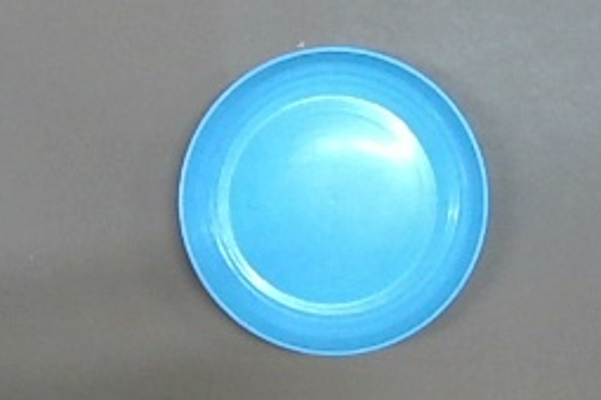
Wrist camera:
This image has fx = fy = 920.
The blue plate located at (333, 184) width (mm)? Just the number. 195
What's the z-distance of the blue plate located at (333, 184) from the camera (mm)? Just the number. 591
